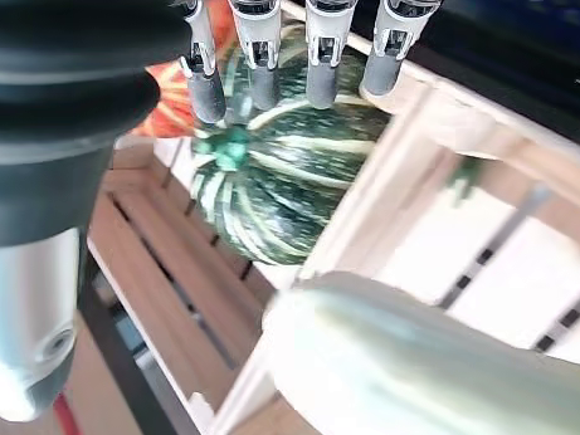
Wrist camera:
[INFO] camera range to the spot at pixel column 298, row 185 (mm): 324
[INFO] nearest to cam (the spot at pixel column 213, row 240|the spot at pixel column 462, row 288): spot at pixel column 462, row 288
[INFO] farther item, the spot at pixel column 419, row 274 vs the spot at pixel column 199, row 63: spot at pixel column 419, row 274
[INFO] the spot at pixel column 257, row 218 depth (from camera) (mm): 352
